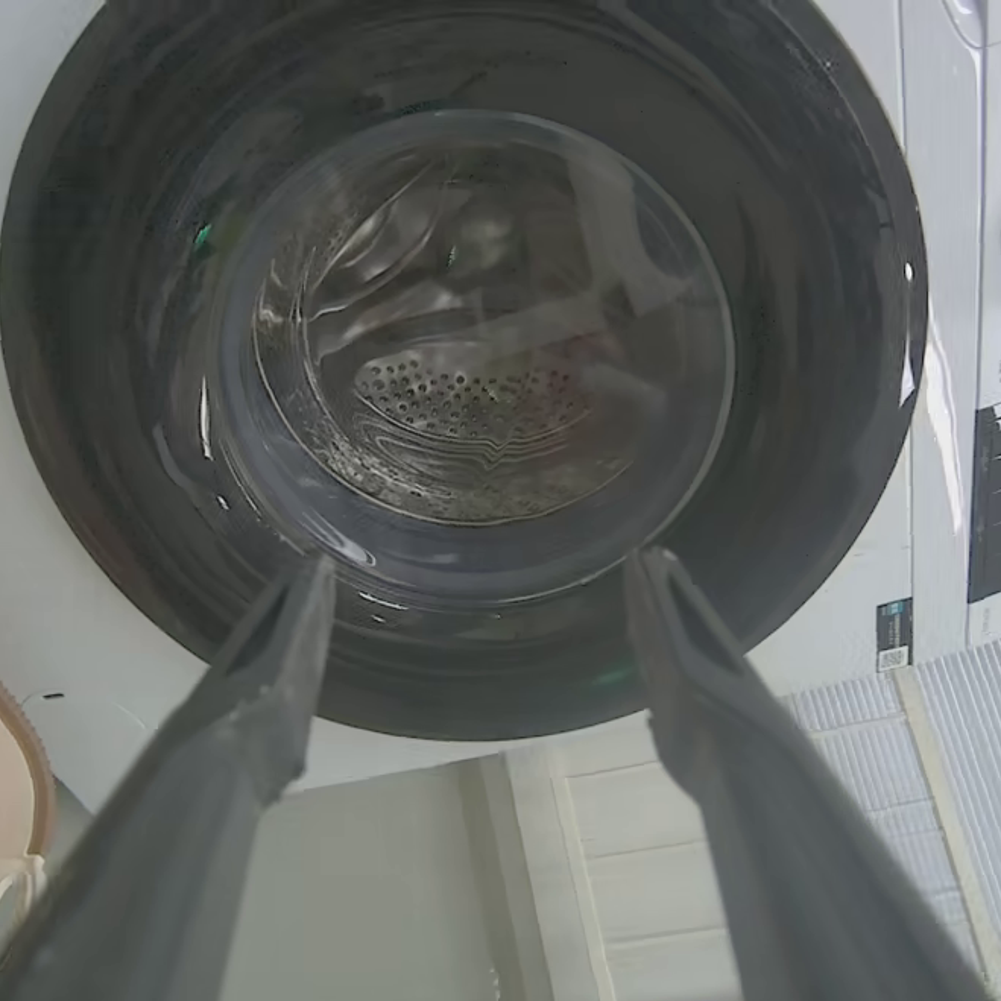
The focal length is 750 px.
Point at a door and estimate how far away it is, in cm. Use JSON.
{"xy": [461, 350], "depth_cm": 47.1}
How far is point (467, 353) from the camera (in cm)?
47.1
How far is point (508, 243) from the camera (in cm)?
42.8
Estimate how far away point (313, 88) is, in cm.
34.5
